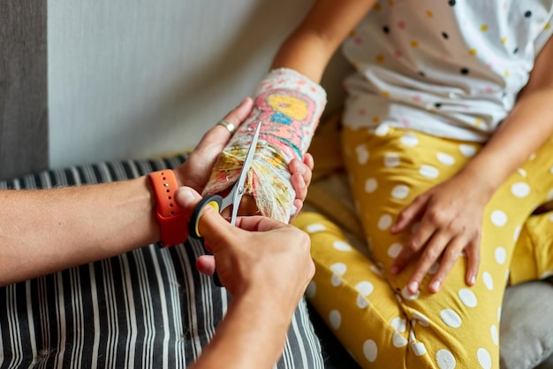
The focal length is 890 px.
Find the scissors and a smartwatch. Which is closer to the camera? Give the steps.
Scissors: pixel (225, 200), depth ≈ 70.8 cm
Smartwatch: pixel (168, 209), depth ≈ 77.9 cm
Compare the depths: 70.8 < 77.9
Closer to the camera: scissors
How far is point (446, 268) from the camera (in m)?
0.83
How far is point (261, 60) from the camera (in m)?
1.00
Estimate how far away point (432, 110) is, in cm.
94.1
